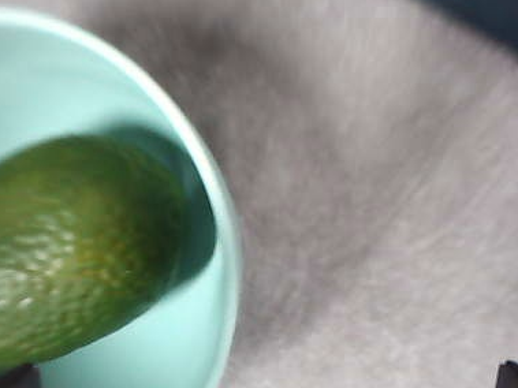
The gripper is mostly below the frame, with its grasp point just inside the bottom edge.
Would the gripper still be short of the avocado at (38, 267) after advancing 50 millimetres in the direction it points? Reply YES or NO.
NO
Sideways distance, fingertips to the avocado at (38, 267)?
It comes to 5.2 centimetres left.
